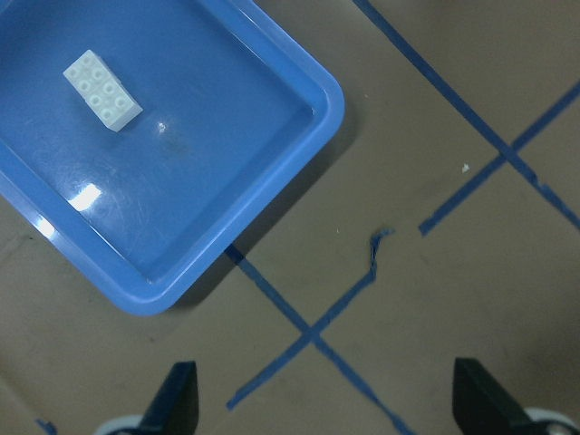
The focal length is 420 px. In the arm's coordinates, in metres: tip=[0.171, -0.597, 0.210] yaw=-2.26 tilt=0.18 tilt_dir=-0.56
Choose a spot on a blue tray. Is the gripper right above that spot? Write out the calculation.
Blue tray: pixel (141, 204)
Going straight down, the gripper lands at: (312, 302)
Offset right in the picture ≈ -0.155 m
Offset up in the picture ≈ 0.092 m
Picture right, in the arm's axes = (cos(yaw), sin(yaw)) = (cos(-2.26), sin(-2.26)) = (-0.636, -0.772)
Picture up, in the arm's axes = (-sin(yaw), cos(yaw)) = (0.772, -0.636)
Move = offset right × picture right + offset up × picture up = -0.155 × (-0.636, -0.772) + 0.092 × (0.772, -0.636) = (0.170, 0.061) m
Target = tip + move = (0.171, -0.597) + (0.170, 0.061) = (0.341, -0.536) m
Distance to move = √(0.170² + 0.061²) = 0.181 m
Lined up (within 0.02 m)? 0.181 ≥ 0.02, so no
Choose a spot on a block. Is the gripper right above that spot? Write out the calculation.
Block: pixel (91, 77)
Going straight down, the gripper lands at: (312, 302)
Offset right in the picture ≈ -0.190 m
Offset up in the picture ≈ 0.200 m
Picture right, in the arm's axes = (cos(yaw), sin(yaw)) = (cos(-2.26), sin(-2.26)) = (-0.636, -0.772)
Picture up, in the arm's axes = (-sin(yaw), cos(yaw)) = (0.772, -0.636)
Move = offset right × picture right + offset up × picture up = -0.190 × (-0.636, -0.772) + 0.200 × (0.772, -0.636) = (0.275, 0.019) m
Target = tip + move = (0.171, -0.597) + (0.275, 0.019) = (0.446, -0.578) m
Distance to move = √(0.275² + 0.019²) = 0.276 m
Lined up (within 0.02 m)? 0.276 ≥ 0.02, so no
